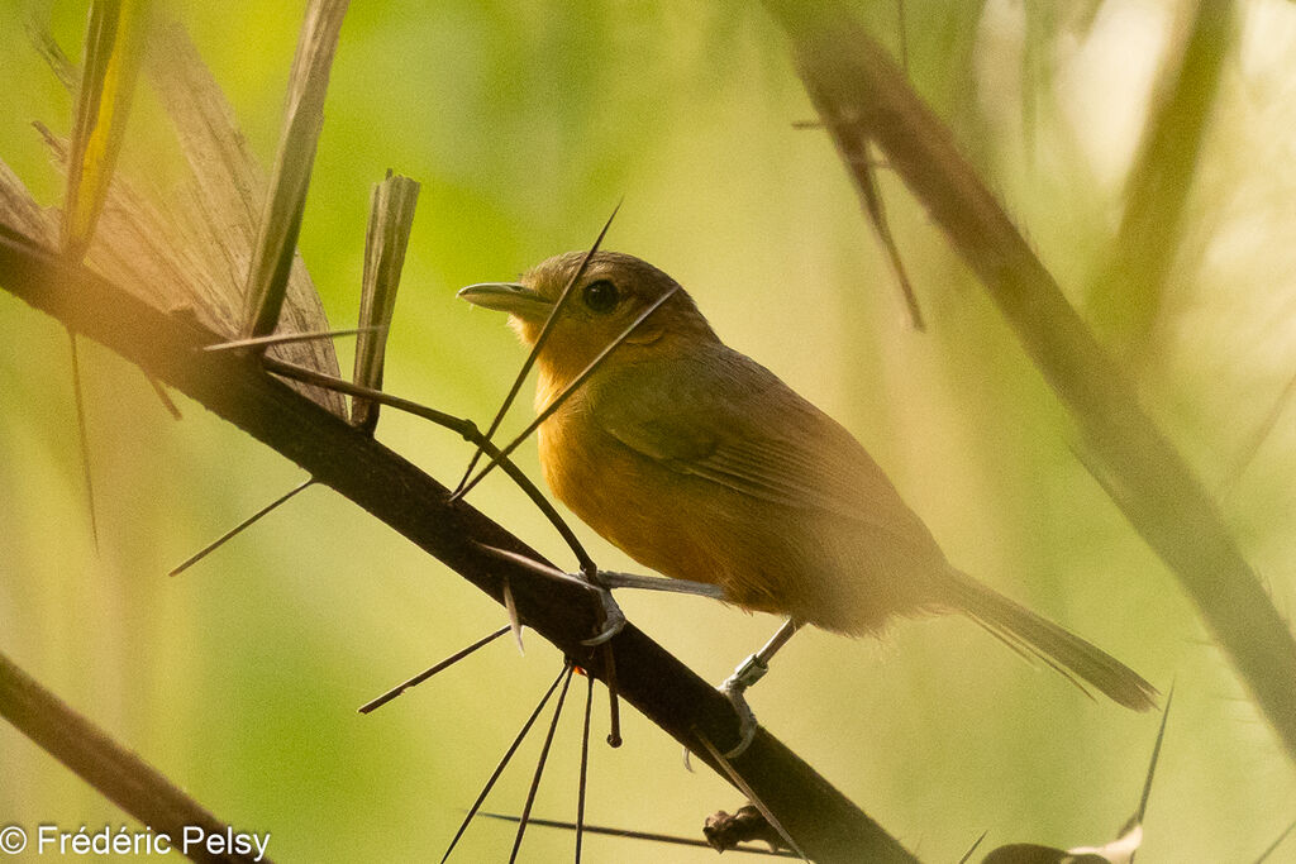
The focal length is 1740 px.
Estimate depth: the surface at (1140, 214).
27.3 cm, roughly.
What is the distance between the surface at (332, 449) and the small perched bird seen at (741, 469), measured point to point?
About 13.3 cm, straight-line.
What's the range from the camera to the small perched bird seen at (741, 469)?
I'd say 31.3 cm.
